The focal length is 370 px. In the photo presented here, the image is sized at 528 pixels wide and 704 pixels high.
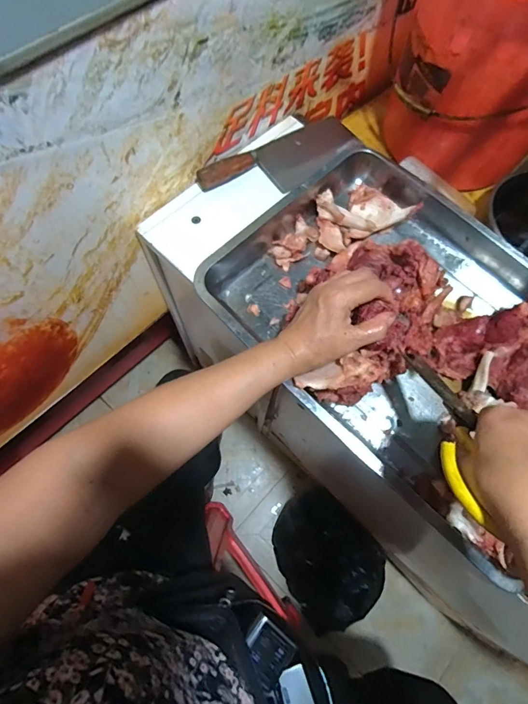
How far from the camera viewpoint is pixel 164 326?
110.9 centimetres

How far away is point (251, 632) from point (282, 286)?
15.58 inches

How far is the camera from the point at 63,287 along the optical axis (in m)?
0.554

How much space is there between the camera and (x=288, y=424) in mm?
1118

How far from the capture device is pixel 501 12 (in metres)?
0.475

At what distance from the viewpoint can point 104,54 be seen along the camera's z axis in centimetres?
38.0

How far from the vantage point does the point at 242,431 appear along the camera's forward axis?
1.111 meters

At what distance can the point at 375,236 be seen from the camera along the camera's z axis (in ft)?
1.794

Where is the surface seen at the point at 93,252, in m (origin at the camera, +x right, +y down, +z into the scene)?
(-0.252, -0.147, 0.550)

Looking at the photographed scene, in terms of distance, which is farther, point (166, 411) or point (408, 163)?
point (408, 163)

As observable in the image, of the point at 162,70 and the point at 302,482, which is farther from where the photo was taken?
the point at 302,482

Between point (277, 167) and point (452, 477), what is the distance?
544mm

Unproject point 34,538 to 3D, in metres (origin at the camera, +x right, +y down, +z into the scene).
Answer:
(-0.145, 0.118, 0.235)

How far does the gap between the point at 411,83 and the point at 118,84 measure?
1.633ft

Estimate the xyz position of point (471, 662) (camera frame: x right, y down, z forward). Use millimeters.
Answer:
(524, 785, 942)

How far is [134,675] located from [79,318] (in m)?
0.527

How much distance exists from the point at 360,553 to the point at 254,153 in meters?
0.947

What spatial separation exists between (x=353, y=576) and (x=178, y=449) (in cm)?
79.6

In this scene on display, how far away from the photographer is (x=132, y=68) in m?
0.411

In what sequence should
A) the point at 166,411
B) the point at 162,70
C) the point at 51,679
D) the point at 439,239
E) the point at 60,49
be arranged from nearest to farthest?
the point at 51,679, the point at 166,411, the point at 60,49, the point at 162,70, the point at 439,239

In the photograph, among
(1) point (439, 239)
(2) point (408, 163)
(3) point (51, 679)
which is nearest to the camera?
(3) point (51, 679)

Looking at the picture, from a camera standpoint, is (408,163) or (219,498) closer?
(408,163)

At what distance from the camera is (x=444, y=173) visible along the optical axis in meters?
0.701
